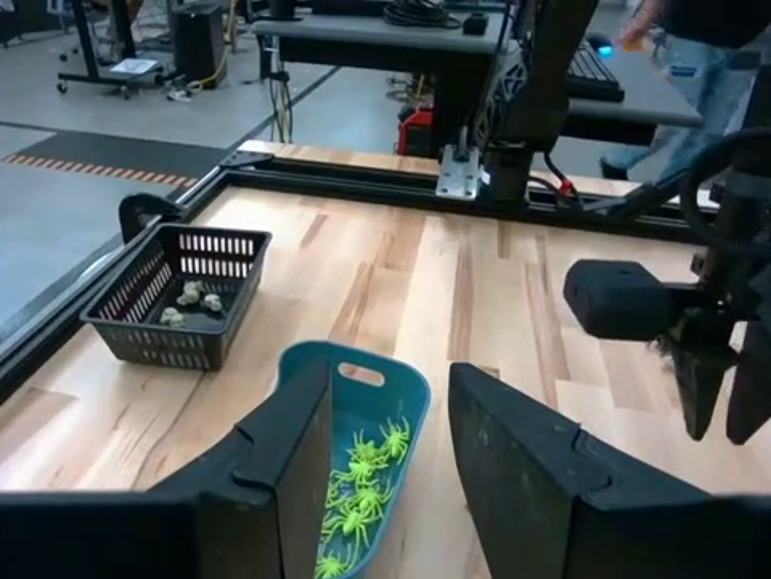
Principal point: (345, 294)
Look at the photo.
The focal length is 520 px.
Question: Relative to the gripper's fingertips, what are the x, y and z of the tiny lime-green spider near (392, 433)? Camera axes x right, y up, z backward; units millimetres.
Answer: (22, -74, -239)

